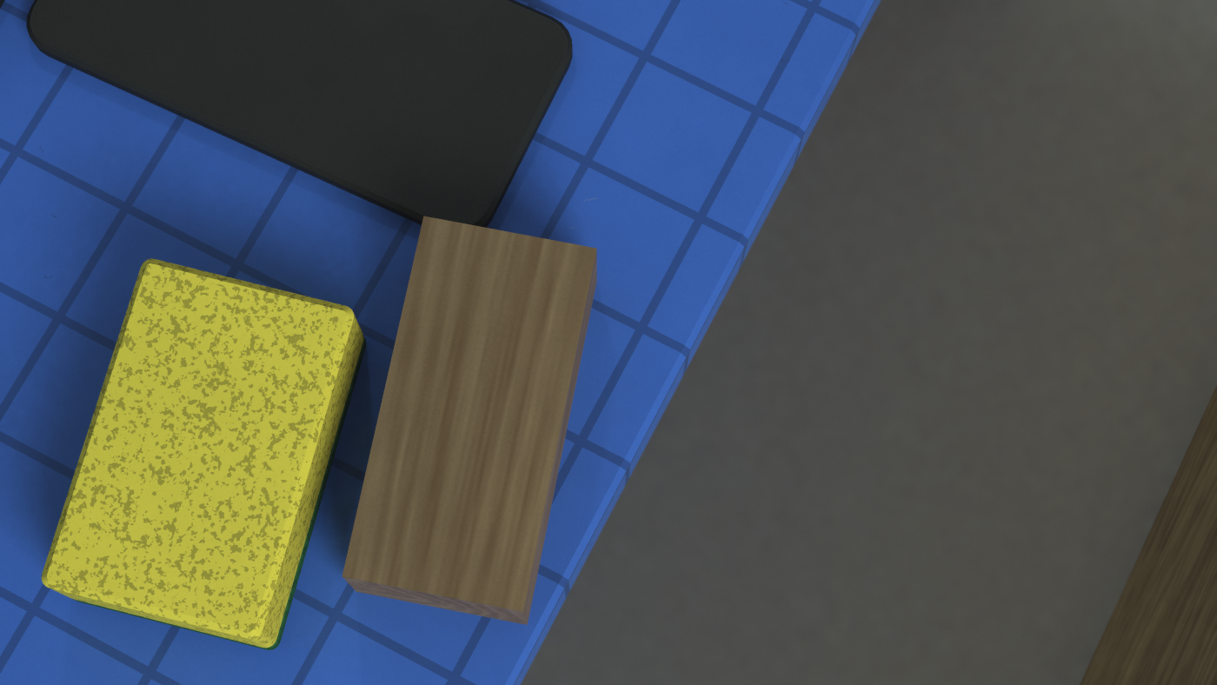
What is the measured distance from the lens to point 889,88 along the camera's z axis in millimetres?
1590

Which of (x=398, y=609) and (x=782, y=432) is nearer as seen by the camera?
(x=398, y=609)

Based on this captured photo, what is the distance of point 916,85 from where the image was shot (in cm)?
159.0

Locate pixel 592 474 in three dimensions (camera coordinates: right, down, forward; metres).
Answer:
(-0.005, 0.039, 0.588)

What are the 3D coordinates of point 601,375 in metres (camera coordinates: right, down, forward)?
(-0.002, 0.010, 0.596)

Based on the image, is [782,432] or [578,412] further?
[782,432]

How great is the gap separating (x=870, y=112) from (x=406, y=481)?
1088 millimetres

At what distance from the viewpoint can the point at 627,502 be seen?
4.942 feet

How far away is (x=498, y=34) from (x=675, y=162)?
0.068 metres

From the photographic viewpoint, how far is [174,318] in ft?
1.848

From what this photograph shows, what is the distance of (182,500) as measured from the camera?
0.550 m

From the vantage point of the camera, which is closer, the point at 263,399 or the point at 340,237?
the point at 263,399

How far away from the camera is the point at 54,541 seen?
1.800 ft

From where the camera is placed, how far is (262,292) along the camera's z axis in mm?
565

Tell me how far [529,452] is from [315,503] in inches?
2.68

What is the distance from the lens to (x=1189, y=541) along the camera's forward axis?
1350mm

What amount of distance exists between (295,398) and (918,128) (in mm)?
1093
